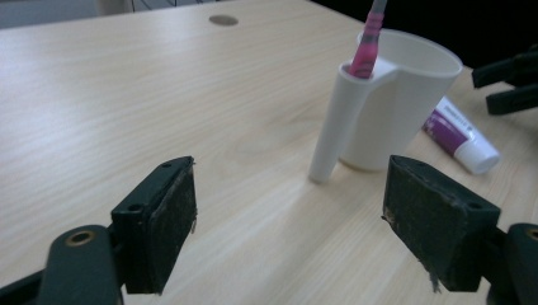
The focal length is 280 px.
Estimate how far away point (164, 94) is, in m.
0.29
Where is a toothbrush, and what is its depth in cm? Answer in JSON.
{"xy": [360, 67], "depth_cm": 15.7}
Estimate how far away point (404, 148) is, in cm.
23.0
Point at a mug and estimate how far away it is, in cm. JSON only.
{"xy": [382, 106], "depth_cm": 19.7}
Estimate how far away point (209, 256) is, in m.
0.17
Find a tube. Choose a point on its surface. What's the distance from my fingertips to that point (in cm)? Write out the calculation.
Where the fingertips would meet: pixel (292, 171), depth ≈ 11.4 cm
Tube: pixel (449, 128), depth ≈ 27.3 cm
Ahead = object depth - fingertip depth = 27.3 - 11.4 = 15.9 cm
Right of the fingertips ≈ 17.0 cm
Down from the fingertips ≈ -3.1 cm
Straight-line distance = √(ahead² + right² + down²) = √(15.9² + 17.0² + (-3.1)²) = 23.5 cm
